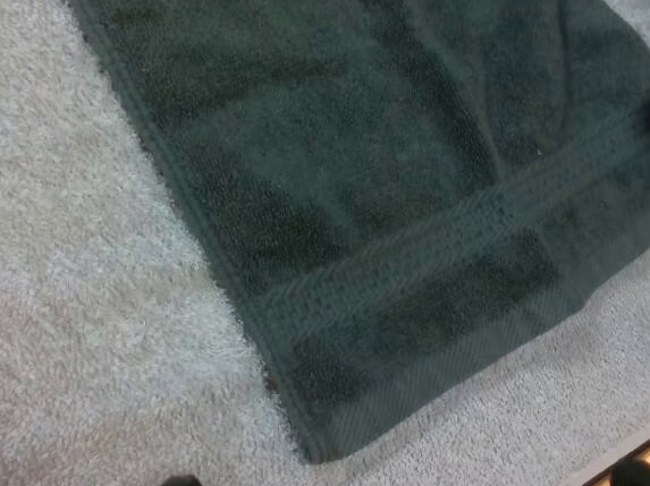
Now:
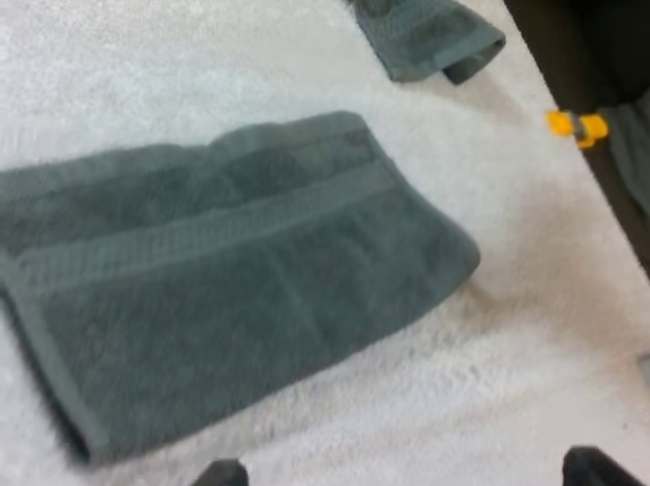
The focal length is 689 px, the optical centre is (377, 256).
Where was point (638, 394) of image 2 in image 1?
out of view
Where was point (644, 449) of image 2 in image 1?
out of view
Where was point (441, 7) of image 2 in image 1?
out of view
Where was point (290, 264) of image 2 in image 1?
out of view
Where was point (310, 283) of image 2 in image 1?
[446, 13]
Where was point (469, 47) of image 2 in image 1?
out of view
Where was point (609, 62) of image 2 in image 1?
out of view
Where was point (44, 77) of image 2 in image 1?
out of view
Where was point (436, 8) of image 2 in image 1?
out of view
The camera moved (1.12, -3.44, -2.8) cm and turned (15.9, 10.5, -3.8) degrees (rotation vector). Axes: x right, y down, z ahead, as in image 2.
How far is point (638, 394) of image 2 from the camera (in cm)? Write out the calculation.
In image 1: out of view, so can't triangulate
Depth by eye ≈ 52.7 cm
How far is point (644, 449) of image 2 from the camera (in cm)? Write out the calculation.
In image 1: out of view, so can't triangulate
Depth by eye ≈ 50.2 cm
